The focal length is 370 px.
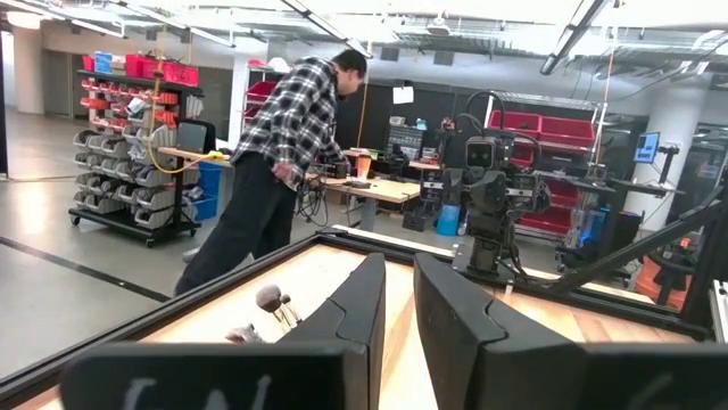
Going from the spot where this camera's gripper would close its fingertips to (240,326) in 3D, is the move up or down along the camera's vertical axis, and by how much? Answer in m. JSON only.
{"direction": "down", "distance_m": 0.132}

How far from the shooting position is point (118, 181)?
292.6cm

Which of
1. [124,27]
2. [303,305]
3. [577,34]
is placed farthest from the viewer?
[124,27]

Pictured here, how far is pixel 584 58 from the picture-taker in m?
4.501

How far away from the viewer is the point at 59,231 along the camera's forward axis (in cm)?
289.5

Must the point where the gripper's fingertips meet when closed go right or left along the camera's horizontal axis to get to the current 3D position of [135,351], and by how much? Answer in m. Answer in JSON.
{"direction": "left", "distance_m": 0.032}

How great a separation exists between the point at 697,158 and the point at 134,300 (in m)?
5.320

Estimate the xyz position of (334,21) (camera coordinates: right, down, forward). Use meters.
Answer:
(-0.441, -2.573, 5.035)

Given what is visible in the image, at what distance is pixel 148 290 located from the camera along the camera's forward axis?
2.234 m

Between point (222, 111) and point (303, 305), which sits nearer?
point (303, 305)

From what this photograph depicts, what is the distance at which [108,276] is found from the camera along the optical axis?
2.331m

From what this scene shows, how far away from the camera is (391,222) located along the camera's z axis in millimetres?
3419

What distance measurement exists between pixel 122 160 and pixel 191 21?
3.168m

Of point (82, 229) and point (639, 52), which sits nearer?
point (82, 229)

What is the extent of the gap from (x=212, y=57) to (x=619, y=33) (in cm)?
515.5

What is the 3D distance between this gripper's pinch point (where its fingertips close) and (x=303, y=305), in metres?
0.473

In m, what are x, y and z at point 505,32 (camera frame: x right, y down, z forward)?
(1.692, -2.150, 4.469)

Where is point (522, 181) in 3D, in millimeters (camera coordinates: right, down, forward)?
(242, -42, 572)

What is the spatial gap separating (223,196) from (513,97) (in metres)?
3.565

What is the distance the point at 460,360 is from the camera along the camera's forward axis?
0.223 ft

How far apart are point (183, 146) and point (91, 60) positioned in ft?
3.582

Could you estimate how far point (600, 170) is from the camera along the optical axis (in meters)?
3.689

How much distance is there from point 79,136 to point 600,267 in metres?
3.713

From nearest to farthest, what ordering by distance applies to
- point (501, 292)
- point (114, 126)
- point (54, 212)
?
1. point (501, 292)
2. point (114, 126)
3. point (54, 212)

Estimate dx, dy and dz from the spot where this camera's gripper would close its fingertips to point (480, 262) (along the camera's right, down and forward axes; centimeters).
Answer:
(22.0, 9.0, 63.8)

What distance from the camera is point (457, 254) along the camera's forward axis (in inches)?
32.26

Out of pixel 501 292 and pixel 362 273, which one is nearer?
pixel 362 273
